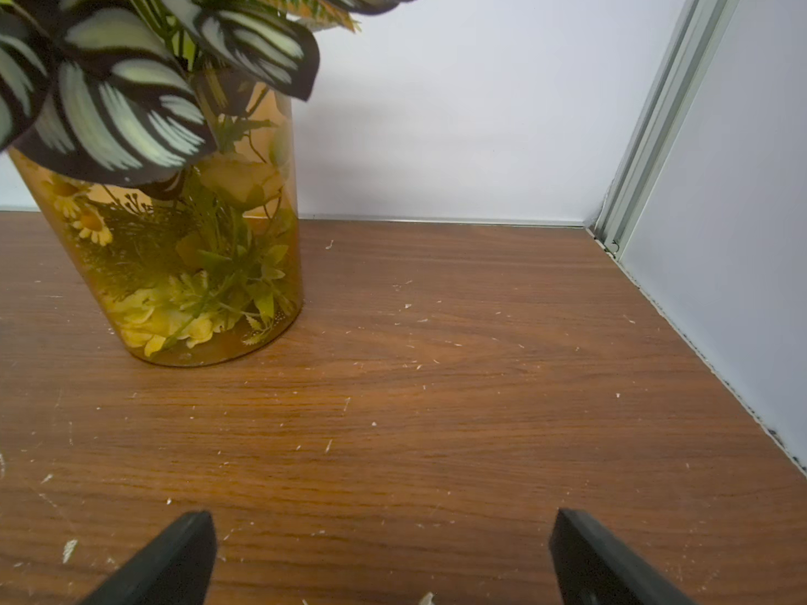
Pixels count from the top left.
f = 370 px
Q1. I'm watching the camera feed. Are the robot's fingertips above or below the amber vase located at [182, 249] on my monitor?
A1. below

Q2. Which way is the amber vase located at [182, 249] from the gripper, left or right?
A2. left

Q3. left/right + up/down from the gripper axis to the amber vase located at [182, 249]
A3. left by 4.5 inches and up by 1.1 inches

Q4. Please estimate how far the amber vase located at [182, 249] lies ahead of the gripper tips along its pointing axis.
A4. about 5.9 inches

